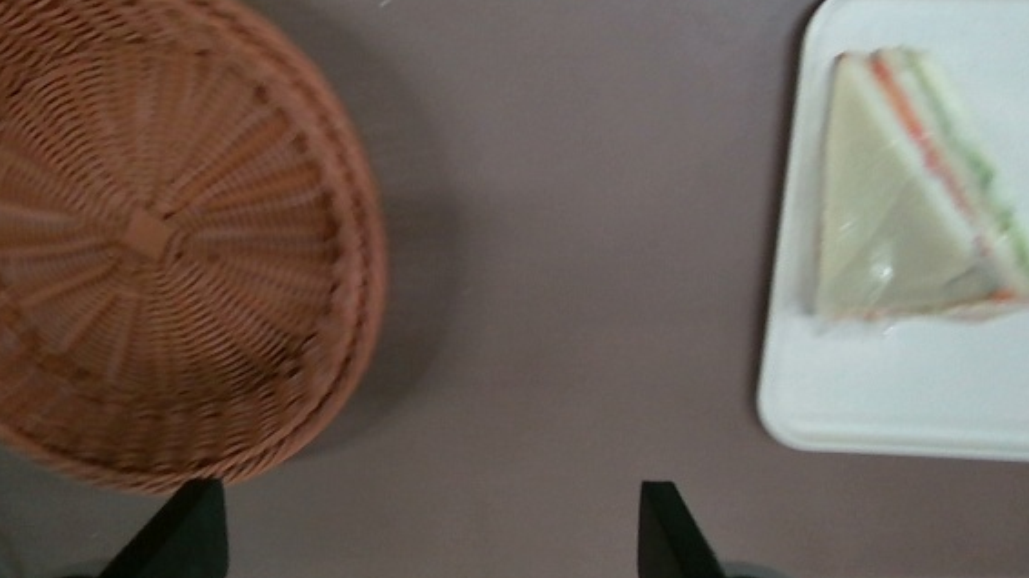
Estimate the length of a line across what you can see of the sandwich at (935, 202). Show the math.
Physical size: about 13.5 cm
Edge pixels: (935, 62), (935, 313)
Size in pixels = 313 - 62 = 251 px
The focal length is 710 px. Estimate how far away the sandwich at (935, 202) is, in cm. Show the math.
Distance from the camera = focal length * physical size / size in pixels = 710 * 13.5 / 251 = 38.2 cm
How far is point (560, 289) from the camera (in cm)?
41.6
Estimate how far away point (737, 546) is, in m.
0.452
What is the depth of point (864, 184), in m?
0.385
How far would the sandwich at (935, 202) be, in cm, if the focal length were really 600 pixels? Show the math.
Distance from the camera = focal length * physical size / size in pixels = 600 * 13.5 / 251 = 32.3 cm
